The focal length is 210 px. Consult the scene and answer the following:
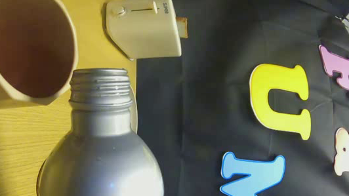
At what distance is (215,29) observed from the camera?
0.88 meters

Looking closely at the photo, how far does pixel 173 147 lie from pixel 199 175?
148mm

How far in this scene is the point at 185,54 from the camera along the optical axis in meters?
0.85

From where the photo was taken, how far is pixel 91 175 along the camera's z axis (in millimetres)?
71

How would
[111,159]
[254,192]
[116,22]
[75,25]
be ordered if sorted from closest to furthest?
[111,159]
[75,25]
[116,22]
[254,192]

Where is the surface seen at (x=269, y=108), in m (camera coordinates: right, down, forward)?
(0.377, 0.017, 0.791)

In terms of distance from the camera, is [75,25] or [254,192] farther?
[254,192]

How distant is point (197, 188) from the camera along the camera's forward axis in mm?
724

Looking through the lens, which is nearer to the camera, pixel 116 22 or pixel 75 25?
pixel 75 25

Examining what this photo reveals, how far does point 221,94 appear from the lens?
31.91 inches

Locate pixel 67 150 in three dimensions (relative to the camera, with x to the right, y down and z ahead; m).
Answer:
(-0.043, 0.023, 0.077)

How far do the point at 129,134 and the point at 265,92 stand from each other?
0.81 m

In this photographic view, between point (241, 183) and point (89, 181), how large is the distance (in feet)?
2.56

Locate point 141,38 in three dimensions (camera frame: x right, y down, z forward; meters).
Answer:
(-0.069, -0.176, 0.527)

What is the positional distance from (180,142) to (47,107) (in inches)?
22.57

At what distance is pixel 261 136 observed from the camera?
0.77 m

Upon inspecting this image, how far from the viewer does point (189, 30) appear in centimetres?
88.3

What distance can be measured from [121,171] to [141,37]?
19.56 inches

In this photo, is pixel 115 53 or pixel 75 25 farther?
pixel 115 53

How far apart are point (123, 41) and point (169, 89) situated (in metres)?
0.33

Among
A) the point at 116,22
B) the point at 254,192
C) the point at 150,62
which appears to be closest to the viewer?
the point at 116,22

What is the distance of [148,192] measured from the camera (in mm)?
81

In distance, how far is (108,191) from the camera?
2.75 inches
